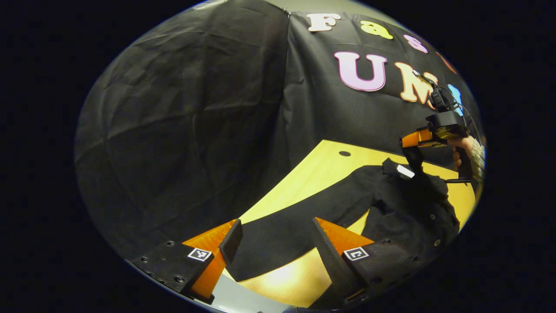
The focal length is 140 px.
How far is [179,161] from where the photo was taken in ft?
1.091

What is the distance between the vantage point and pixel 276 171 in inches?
37.76

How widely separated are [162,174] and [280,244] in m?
0.362

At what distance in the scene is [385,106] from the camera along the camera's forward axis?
52.2 centimetres

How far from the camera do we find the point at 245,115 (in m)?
0.549

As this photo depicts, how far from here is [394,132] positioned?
1.770 ft

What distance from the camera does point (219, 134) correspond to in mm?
453

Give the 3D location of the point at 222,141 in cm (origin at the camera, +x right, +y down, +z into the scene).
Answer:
(-20.4, -6.8, 47.7)

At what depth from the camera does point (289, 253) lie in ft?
0.547

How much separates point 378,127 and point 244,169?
0.752 m

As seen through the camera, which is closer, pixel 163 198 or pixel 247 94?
pixel 163 198

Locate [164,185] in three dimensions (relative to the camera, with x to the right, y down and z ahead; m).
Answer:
(-0.331, 0.092, 0.296)

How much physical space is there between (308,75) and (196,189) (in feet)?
3.056

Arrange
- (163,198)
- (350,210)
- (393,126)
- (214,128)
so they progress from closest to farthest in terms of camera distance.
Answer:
(350,210) < (163,198) < (214,128) < (393,126)

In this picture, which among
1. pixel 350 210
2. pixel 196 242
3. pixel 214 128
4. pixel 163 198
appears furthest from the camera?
pixel 214 128

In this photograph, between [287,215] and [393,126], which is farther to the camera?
[393,126]

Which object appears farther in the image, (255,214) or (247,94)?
(247,94)

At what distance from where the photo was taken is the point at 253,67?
1.598 feet

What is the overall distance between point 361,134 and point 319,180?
1.711 feet

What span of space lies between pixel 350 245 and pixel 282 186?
0.874 feet

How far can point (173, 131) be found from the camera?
0.295 m

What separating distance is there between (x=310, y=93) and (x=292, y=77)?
0.182m

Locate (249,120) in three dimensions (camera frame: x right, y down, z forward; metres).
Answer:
(-0.126, -0.190, 0.592)
